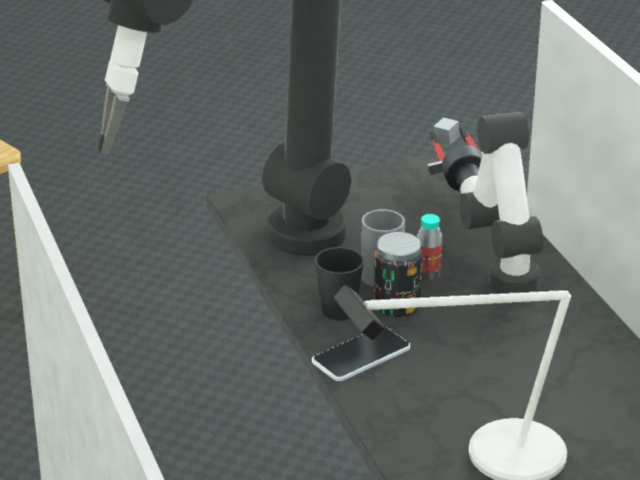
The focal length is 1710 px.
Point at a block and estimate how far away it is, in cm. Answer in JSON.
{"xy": [447, 131], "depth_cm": 316.5}
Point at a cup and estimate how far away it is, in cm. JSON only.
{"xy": [336, 275], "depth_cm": 277.4}
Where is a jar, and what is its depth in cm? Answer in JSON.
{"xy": [397, 270], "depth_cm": 278.9}
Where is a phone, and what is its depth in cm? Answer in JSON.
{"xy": [360, 354], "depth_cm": 273.9}
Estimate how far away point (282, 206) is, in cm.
308.1
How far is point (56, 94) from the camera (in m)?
5.281
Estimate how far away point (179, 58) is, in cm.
550.1
